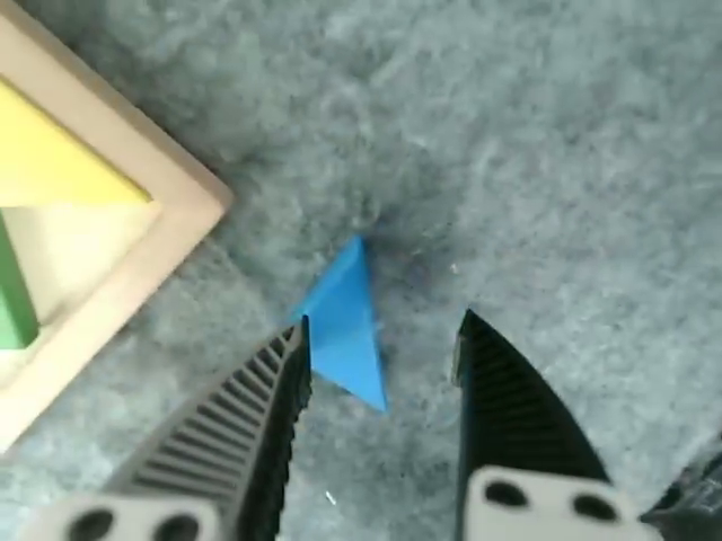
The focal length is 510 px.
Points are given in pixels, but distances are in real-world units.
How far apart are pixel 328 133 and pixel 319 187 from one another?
0.041ft

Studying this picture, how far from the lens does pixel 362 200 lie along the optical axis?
11.9 cm

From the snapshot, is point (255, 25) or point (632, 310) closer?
point (255, 25)

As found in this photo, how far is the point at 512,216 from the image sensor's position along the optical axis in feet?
0.397

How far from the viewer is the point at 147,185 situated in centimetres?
10.7

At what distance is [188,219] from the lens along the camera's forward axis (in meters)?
0.111

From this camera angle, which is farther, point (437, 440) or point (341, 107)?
point (437, 440)

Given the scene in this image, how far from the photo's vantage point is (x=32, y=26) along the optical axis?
0.097m

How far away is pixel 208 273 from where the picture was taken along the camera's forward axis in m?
0.127

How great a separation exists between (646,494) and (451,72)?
0.147 metres

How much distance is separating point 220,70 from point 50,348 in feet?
0.262

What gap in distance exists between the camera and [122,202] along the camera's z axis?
0.108 meters

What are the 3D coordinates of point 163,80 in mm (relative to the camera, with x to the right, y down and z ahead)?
(-41, -40, 106)

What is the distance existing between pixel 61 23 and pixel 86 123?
0.020 metres

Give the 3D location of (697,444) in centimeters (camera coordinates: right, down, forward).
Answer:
(10.3, 5.3, 15.5)

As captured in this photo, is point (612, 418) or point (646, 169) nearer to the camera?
point (646, 169)

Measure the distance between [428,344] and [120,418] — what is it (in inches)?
3.59

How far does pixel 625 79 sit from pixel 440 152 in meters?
0.041

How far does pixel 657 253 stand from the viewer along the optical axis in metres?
0.126

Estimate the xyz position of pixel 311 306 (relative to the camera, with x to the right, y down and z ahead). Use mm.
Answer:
(-11, 8, 122)

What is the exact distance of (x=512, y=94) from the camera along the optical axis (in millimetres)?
108
